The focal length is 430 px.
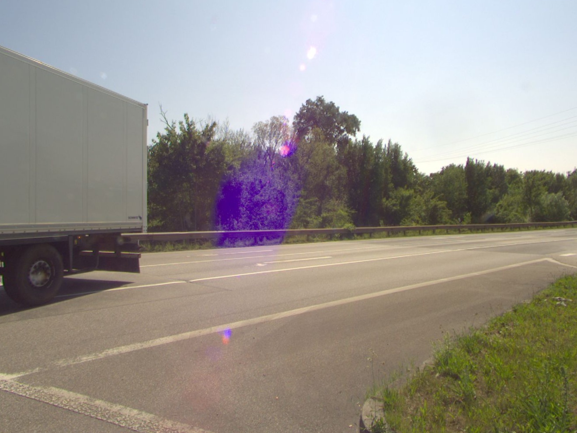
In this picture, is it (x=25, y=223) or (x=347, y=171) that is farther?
(x=347, y=171)

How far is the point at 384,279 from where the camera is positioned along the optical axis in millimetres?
10581

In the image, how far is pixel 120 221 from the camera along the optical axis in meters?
8.96

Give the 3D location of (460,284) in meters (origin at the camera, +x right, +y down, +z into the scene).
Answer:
(3.79, 1.46, 9.88)

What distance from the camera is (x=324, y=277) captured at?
35.5ft

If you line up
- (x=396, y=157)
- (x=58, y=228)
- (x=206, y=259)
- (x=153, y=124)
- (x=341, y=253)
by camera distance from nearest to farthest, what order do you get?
(x=58, y=228), (x=153, y=124), (x=206, y=259), (x=341, y=253), (x=396, y=157)

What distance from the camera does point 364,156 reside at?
5333 cm

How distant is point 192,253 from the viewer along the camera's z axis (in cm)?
1739

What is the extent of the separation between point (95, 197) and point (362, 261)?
9.35 meters

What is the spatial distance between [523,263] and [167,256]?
480 inches

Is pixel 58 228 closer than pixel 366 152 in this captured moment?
Yes

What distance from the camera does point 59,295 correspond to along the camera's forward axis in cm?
766

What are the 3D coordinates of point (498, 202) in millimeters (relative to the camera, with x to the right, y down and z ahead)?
(34006, -2169, 72764)

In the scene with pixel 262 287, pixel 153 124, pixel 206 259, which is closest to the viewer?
pixel 262 287

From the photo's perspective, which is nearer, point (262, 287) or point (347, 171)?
point (262, 287)

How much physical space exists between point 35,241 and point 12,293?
189 cm

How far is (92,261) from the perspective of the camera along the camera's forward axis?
10.4m

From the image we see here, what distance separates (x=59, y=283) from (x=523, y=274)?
1123 centimetres

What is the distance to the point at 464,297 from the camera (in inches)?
328

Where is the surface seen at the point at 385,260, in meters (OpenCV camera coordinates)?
(3.34, 1.47, 15.21)

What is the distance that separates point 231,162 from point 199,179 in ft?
7.35

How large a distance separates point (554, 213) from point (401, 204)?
83.0 ft

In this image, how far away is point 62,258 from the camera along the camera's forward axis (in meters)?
7.50
